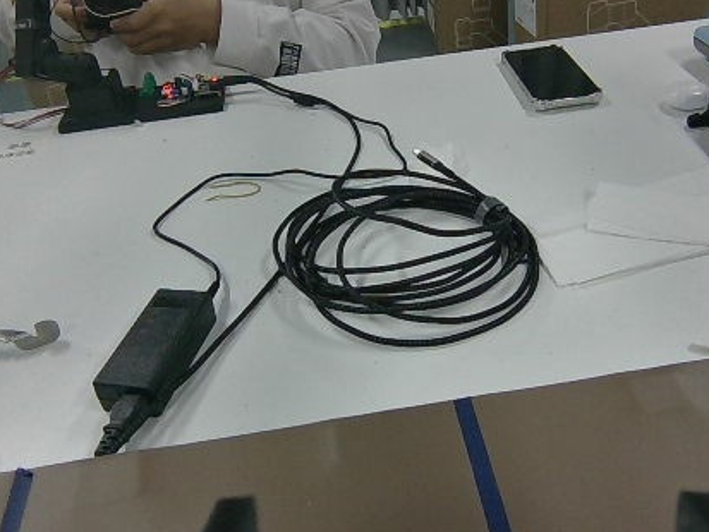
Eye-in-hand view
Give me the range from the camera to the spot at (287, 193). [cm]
80.0
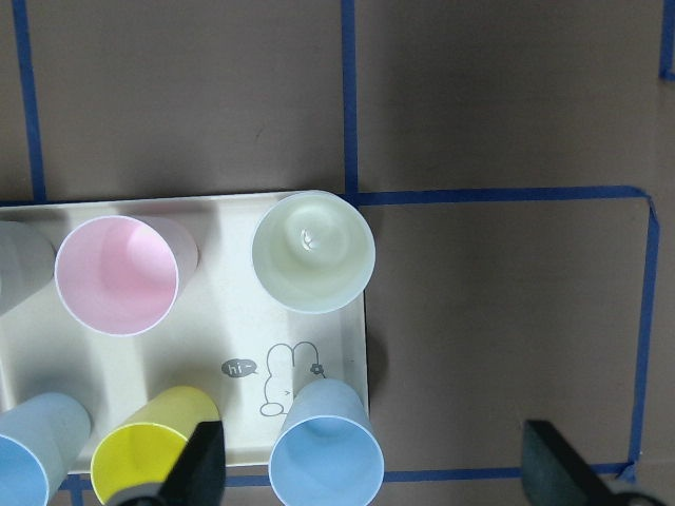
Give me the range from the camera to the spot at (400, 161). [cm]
36.8
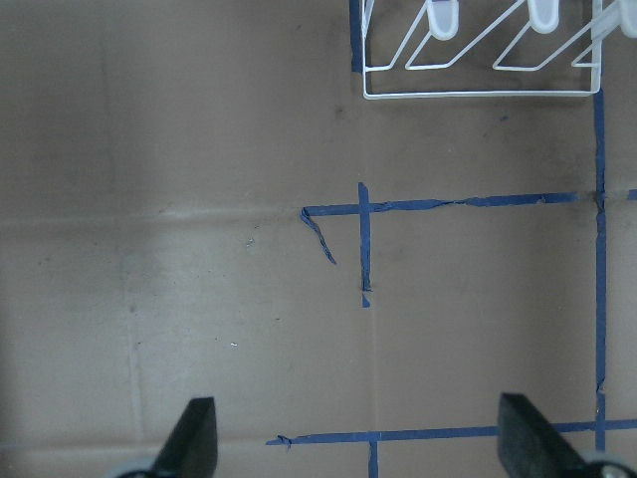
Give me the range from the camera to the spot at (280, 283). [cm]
47.6
